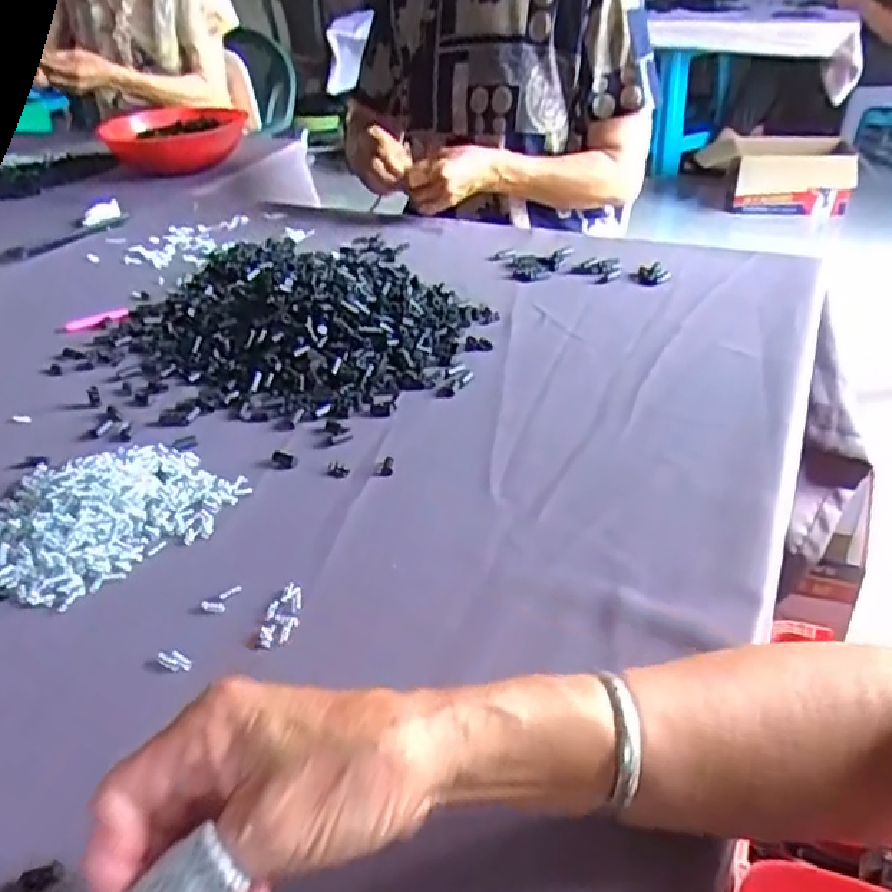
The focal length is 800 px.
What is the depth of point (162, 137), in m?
1.269
